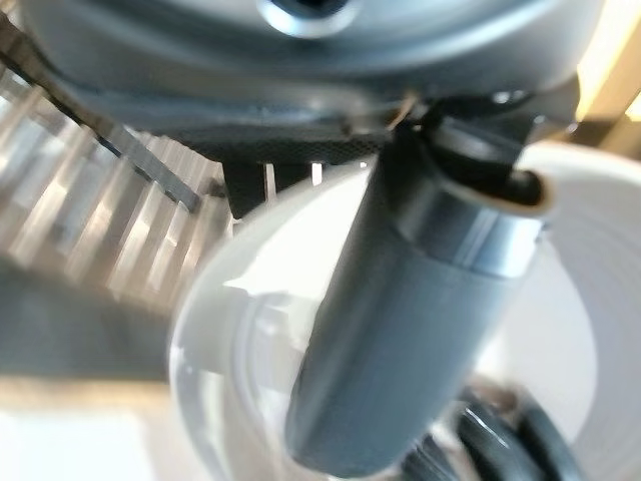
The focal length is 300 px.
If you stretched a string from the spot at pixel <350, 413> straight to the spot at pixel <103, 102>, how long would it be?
about 3.1 in
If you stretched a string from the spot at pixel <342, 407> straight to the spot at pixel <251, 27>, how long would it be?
about 3.0 in
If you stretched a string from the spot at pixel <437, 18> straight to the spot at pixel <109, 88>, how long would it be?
about 1.9 in
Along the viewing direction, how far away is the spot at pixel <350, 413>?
about 2.9 in
